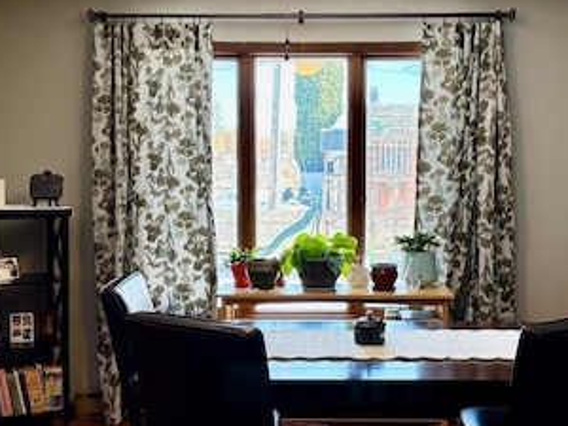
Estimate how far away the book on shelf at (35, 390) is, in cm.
430.5
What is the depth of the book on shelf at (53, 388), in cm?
434.8
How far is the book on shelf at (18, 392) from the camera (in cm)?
427.3
